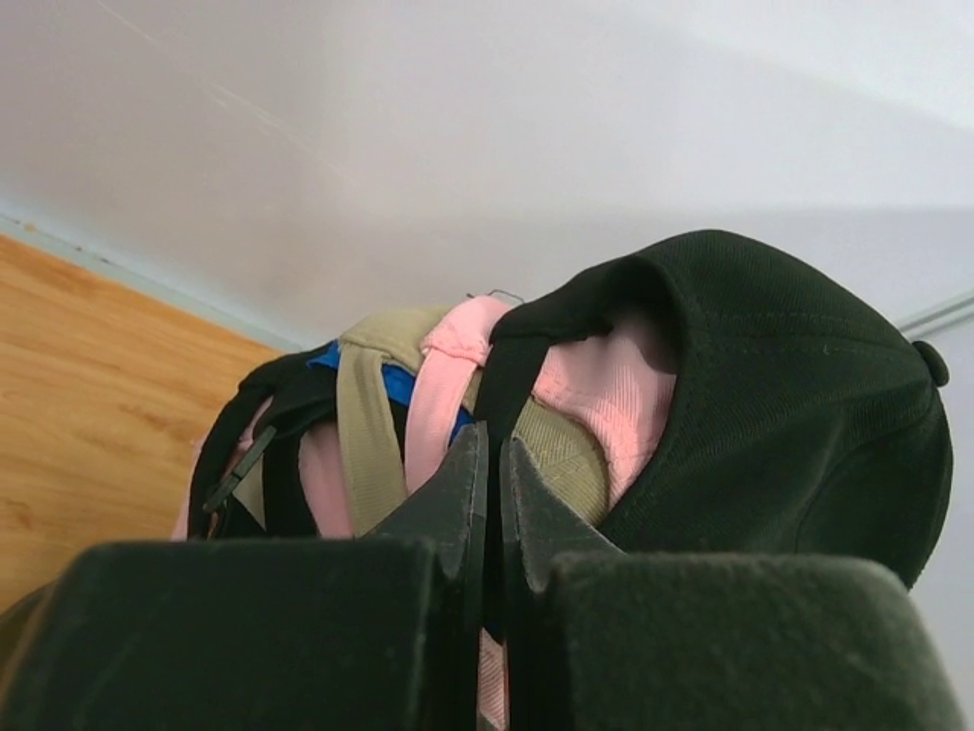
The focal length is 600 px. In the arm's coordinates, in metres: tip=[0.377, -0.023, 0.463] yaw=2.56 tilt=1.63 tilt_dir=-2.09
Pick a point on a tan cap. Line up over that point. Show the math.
Tan cap: at (362, 419)
Going straight down, the gripper lands: left of the picture
Error right in the picture: about -0.019 m, after correcting for the viewing angle (in raw pixels, the point is right of the landing spot)
Error up in the picture: about 0.014 m
Picture right, in the arm's axes = (cos(yaw), sin(yaw)) = (cos(2.56), sin(2.56)) = (-0.836, 0.549)
Picture up, in the arm's axes = (-sin(yaw), cos(yaw)) = (-0.549, -0.836)
Move = error right * picture right + error up * picture up = -0.019 * (-0.836, 0.549) + 0.014 * (-0.549, -0.836) = (0.008, -0.022) m
Target = tip + move = (0.377, -0.023) + (0.008, -0.022) = (0.385, -0.045) m
Distance to move = sqrt(0.008^2 + (-0.022)^2) = 0.023 m
Already lined up (within 0.02 m)? 0.023 >= 0.02, so no
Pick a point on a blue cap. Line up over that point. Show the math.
Blue cap: at (399, 383)
Going straight down, the gripper lands: left of the picture
Error right in the picture: about -0.015 m, after correcting for the viewing angle (in raw pixels, the point is right of the landing spot)
Error up in the picture: about 0.026 m
Picture right, in the arm's axes = (cos(yaw), sin(yaw)) = (cos(2.56), sin(2.56)) = (-0.836, 0.549)
Picture up, in the arm's axes = (-sin(yaw), cos(yaw)) = (-0.549, -0.836)
Move = error right * picture right + error up * picture up = -0.015 * (-0.836, 0.549) + 0.026 * (-0.549, -0.836) = (-0.002, -0.030) m
Target = tip + move = (0.377, -0.023) + (-0.002, -0.030) = (0.375, -0.053) m
Distance to move = sqrt((-0.002)^2 + (-0.030)^2) = 0.030 m
Already lined up (within 0.02 m)? 0.030 >= 0.02, so no
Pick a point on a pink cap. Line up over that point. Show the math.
Pink cap: at (609, 389)
Going straight down, the gripper lands: left of the picture
Error right in the picture: about 0.021 m
Error up in the picture: about 0.021 m
Picture right, in the arm's axes = (cos(yaw), sin(yaw)) = (cos(2.56), sin(2.56)) = (-0.836, 0.549)
Picture up, in the arm's axes = (-sin(yaw), cos(yaw)) = (-0.549, -0.836)
Move = error right * picture right + error up * picture up = 0.021 * (-0.836, 0.549) + 0.021 * (-0.549, -0.836) = (-0.029, -0.006) m
Target = tip + move = (0.377, -0.023) + (-0.029, -0.006) = (0.348, -0.029) m
Distance to move = sqrt((-0.029)^2 + (-0.006)^2) = 0.030 m
Already lined up (within 0.02 m)? 0.030 >= 0.02, so no
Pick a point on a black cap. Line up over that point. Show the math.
Black cap: at (776, 396)
Going straight down, the gripper lands: left of the picture
Error right in the picture: about 0.050 m
Error up in the picture: about 0.017 m
Picture right, in the arm's axes = (cos(yaw), sin(yaw)) = (cos(2.56), sin(2.56)) = (-0.836, 0.549)
Picture up, in the arm's axes = (-sin(yaw), cos(yaw)) = (-0.549, -0.836)
Move = error right * picture right + error up * picture up = 0.050 * (-0.836, 0.549) + 0.017 * (-0.549, -0.836) = (-0.051, 0.013) m
Target = tip + move = (0.377, -0.023) + (-0.051, 0.013) = (0.326, -0.010) m
Distance to move = sqrt((-0.051)^2 + 0.013^2) = 0.053 m
Already lined up (within 0.02 m)? 0.053 >= 0.02, so no
